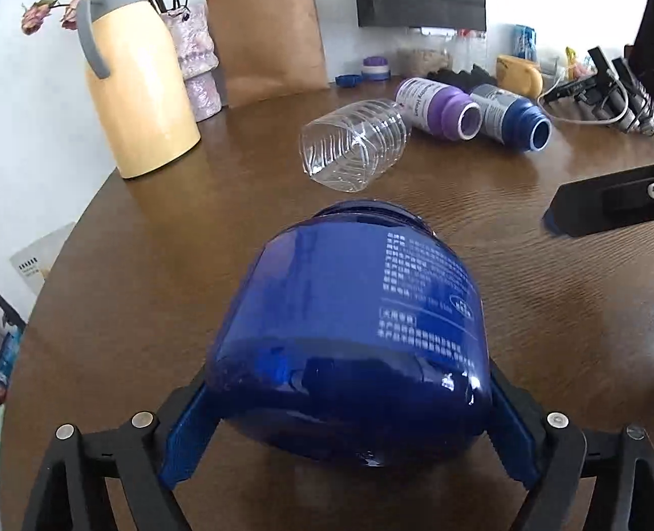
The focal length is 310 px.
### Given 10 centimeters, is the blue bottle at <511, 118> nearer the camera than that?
no

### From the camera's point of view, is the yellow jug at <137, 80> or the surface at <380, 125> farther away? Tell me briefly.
The yellow jug at <137, 80>, I'd say.

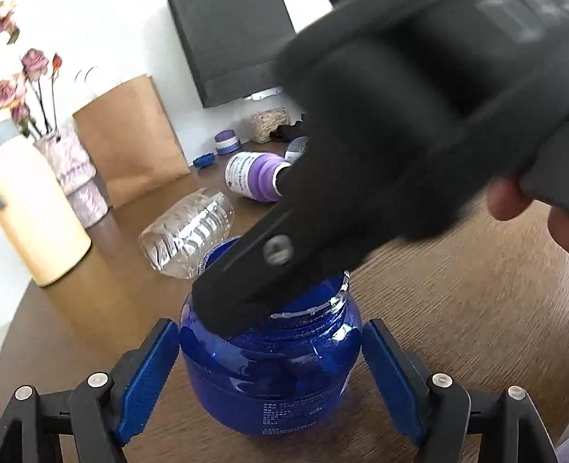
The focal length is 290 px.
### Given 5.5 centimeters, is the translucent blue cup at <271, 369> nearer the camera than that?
no

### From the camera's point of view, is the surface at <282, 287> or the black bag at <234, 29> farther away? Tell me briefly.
The black bag at <234, 29>, I'd say.

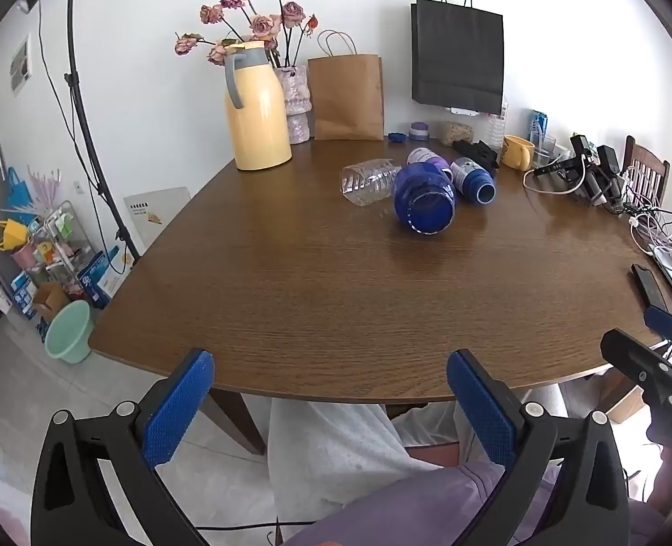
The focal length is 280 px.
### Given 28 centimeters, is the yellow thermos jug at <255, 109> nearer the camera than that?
no

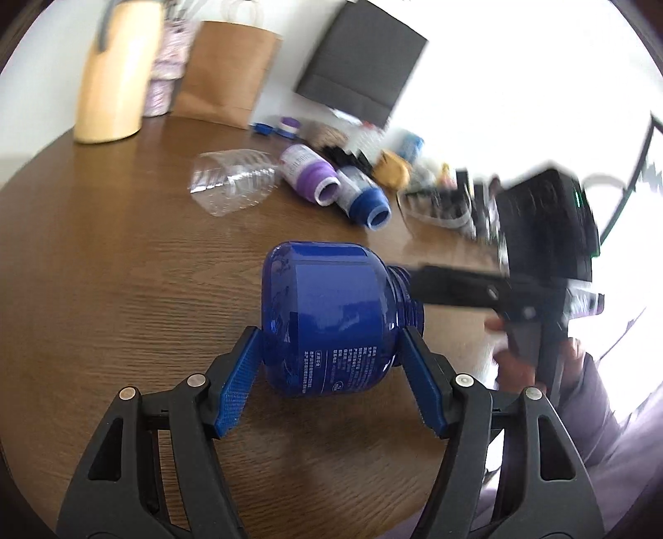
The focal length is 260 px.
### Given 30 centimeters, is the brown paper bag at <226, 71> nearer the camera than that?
no

